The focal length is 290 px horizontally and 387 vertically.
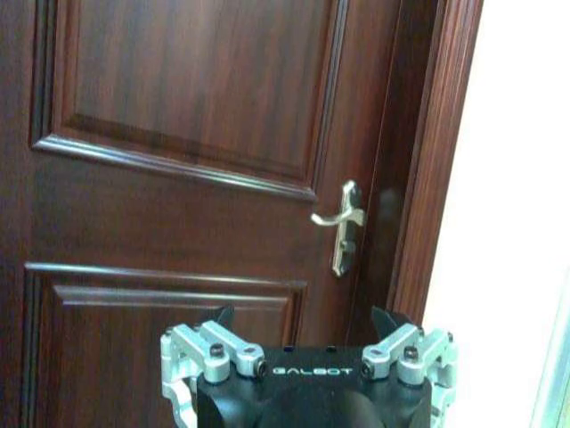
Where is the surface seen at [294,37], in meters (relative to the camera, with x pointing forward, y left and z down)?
(0.487, -0.011, -0.227)

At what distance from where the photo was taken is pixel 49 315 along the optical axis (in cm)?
41.7

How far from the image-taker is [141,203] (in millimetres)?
439

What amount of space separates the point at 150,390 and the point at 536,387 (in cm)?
91.7

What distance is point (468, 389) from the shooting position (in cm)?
64.2

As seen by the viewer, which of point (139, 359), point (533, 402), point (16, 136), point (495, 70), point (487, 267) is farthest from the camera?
point (533, 402)

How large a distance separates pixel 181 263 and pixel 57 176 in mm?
189

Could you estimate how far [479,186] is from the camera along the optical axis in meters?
0.56

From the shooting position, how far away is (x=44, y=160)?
39.0cm

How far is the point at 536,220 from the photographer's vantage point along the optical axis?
2.117 ft

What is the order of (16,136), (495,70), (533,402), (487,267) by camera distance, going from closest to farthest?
(16,136) < (495,70) < (487,267) < (533,402)

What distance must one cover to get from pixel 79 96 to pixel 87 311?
0.766ft

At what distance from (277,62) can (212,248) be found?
0.840ft

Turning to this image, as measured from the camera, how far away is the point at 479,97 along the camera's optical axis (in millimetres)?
533

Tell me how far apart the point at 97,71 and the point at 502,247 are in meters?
0.78

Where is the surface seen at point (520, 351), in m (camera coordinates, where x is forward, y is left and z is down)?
(0.695, -0.563, 0.245)

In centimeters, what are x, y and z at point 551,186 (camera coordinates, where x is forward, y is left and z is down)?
(64.9, -59.5, -5.1)

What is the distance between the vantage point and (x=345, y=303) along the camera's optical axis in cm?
59.3

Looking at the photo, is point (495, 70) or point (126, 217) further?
point (495, 70)

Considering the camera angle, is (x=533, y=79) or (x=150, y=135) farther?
(x=533, y=79)

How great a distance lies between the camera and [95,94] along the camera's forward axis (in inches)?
15.74

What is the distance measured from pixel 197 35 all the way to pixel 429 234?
44.9 cm

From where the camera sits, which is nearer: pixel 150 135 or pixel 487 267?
pixel 150 135
